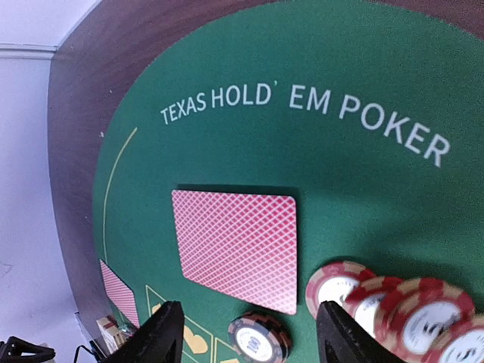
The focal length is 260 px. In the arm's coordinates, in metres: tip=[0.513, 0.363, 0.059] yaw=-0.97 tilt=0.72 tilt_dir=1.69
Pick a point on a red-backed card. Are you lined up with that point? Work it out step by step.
Red-backed card: at (237, 238)
Going straight down, the gripper lands at: (292, 282)
Offset right in the image ≈ -0.034 m
Offset up in the image ≈ 0.018 m
Image right, in the arm's axes = (cos(yaw), sin(yaw)) = (cos(-0.97), sin(-0.97)) = (0.565, -0.825)
Image up, in the arm's axes = (-sin(yaw), cos(yaw)) = (0.825, 0.565)
Move = offset right · image right + offset up · image up = -0.034 · (0.565, -0.825) + 0.018 · (0.825, 0.565) = (-0.004, 0.038) m
Target = tip + move = (0.513, 0.363) + (-0.004, 0.038) = (0.509, 0.401) m
Distance to move = √((-0.004)² + 0.038²) = 0.038 m
Lined up (within 0.02 m)? 0.038 ≥ 0.02, so no
